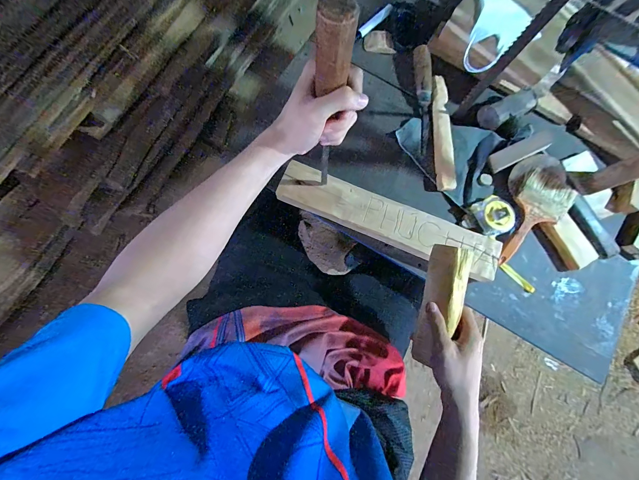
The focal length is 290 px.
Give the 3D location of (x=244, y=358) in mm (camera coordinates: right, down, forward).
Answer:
(-99, 154, 380)

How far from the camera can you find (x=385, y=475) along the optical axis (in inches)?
12.40

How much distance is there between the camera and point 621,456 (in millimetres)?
1262

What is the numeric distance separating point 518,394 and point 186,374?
1463 millimetres

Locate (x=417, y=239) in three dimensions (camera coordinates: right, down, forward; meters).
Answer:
(0.168, -0.001, 0.499)

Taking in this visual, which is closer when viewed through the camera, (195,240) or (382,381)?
(195,240)

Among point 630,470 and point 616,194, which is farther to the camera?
point 630,470

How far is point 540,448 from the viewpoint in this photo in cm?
123.5

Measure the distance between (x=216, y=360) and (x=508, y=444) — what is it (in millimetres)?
1439

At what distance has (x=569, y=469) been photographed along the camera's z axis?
1229mm

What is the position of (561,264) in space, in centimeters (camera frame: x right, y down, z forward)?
(44.9, 4.6, 54.4)

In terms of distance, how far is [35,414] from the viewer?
0.21 m

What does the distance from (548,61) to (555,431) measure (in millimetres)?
1475

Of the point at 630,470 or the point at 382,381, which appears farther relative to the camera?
the point at 630,470

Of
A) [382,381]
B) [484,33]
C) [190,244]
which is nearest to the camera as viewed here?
[190,244]

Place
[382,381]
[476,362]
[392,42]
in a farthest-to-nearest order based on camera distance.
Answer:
[392,42]
[382,381]
[476,362]

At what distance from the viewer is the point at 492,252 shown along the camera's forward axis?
506mm

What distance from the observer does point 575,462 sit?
1.22m

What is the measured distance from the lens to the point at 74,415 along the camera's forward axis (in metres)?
0.23

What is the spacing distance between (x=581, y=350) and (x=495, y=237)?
24.7 centimetres

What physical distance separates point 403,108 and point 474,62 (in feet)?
0.52

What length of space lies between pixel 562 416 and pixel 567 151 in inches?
50.40

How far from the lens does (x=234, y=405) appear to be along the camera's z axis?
322 mm
